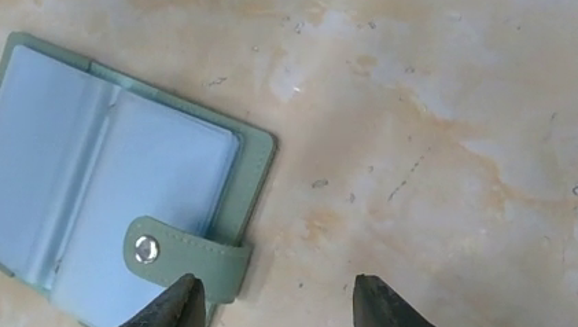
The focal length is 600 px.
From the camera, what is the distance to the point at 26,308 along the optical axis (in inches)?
10.62

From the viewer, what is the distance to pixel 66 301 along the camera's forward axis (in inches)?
9.60

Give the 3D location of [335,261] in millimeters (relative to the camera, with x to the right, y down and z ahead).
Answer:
(16, 34, 204)

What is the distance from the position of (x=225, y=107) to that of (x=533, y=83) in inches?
4.39

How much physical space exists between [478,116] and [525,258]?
0.047 meters

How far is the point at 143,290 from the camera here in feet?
0.745

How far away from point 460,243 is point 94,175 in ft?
0.499

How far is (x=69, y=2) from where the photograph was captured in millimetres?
279

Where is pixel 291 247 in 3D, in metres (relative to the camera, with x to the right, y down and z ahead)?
(0.001, 0.031, 0.212)

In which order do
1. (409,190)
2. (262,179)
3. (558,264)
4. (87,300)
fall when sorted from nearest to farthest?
(558,264)
(409,190)
(262,179)
(87,300)

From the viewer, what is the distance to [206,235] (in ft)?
0.722

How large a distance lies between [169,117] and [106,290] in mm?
73

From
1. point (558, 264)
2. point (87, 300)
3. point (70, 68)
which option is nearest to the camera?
point (558, 264)

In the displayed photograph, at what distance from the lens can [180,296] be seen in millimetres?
122

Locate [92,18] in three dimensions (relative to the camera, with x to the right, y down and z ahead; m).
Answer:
(-0.088, -0.064, 0.271)

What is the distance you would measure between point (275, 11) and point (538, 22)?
0.094 meters

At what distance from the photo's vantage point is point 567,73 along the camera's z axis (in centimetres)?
17.8

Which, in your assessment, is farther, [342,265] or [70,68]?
[70,68]

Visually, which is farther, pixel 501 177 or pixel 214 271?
pixel 214 271

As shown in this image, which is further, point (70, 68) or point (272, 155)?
point (70, 68)

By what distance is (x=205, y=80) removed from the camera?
0.783 feet

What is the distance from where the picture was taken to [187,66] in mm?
244
